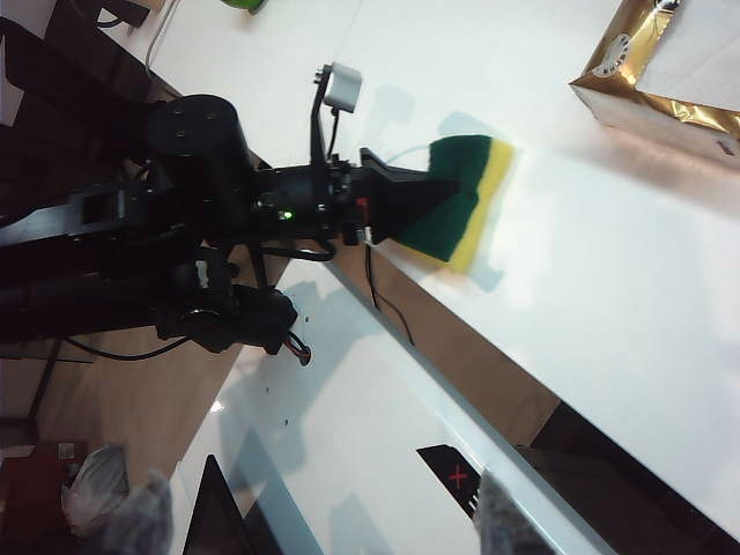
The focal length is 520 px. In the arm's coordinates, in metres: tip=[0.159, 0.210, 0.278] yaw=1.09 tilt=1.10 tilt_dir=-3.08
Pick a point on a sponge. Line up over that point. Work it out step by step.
Sponge: pixel (473, 197)
Spot straight below the gripper: (722, 467)
Error right in the image ≈ -0.136 m
Error up in the image ≈ 0.194 m
Image right, in the arm's axes = (cos(yaw), sin(yaw)) = (cos(1.09), sin(1.09)) = (0.462, 0.887)
Image up, in the arm's axes = (-sin(yaw), cos(yaw)) = (-0.887, 0.462)
Move = error right × image right + error up × image up = -0.136 × (0.462, 0.887) + 0.194 × (-0.887, 0.462) = (-0.235, -0.031) m
Target = tip + move = (0.159, 0.210) + (-0.235, -0.031) = (-0.076, 0.179) m
Distance to move = √((-0.235)² + (-0.031)²) = 0.237 m
Lined up to begin with (within 0.02 m)? 0.237 ≥ 0.02, so no
